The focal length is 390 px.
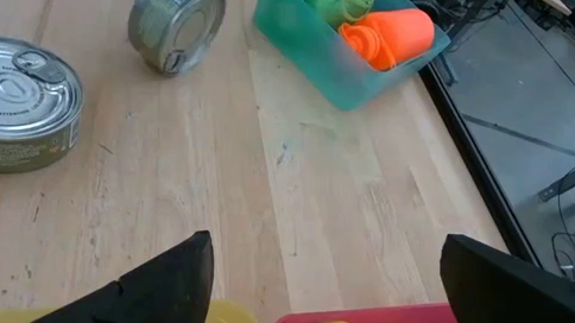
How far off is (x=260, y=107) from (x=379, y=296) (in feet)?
0.68

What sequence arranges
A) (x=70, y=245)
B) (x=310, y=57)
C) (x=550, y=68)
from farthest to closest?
1. (x=550, y=68)
2. (x=310, y=57)
3. (x=70, y=245)

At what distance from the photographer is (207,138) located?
0.33m

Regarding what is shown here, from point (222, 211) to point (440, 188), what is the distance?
0.28 m

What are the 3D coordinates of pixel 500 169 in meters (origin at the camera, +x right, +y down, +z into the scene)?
(1.362, 0.051, 2.427)

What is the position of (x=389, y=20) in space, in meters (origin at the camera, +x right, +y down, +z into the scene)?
(0.128, -0.178, 0.491)

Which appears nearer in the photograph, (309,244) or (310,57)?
(309,244)

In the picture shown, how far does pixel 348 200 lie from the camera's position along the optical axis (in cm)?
36.1

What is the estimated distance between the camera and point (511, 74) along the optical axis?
142.20 inches

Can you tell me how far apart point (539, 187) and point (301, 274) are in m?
2.81

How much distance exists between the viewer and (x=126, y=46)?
0.35 meters

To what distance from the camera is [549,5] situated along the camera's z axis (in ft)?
8.54

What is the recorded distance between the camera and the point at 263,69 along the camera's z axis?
0.42 meters

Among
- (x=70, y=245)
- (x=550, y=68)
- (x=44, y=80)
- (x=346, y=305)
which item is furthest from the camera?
(x=550, y=68)

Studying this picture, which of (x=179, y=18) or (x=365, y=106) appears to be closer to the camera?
(x=179, y=18)

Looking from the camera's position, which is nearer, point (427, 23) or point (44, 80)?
point (44, 80)

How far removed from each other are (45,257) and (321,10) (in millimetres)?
370

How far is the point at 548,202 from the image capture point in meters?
2.46

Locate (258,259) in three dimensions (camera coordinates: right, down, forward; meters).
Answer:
(-0.021, 0.072, 0.278)

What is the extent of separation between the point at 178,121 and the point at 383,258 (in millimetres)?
214

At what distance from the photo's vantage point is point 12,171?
234 mm

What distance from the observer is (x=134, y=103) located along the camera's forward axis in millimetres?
314

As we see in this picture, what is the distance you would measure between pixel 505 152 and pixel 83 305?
296.6 cm
